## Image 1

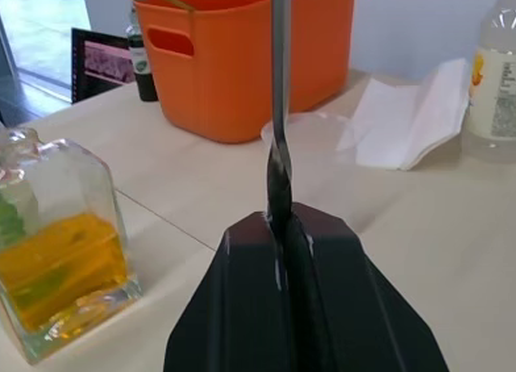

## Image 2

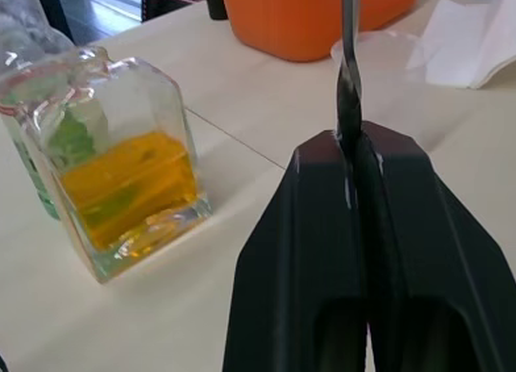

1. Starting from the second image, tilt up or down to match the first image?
up
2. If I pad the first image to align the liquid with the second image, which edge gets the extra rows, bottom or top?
bottom
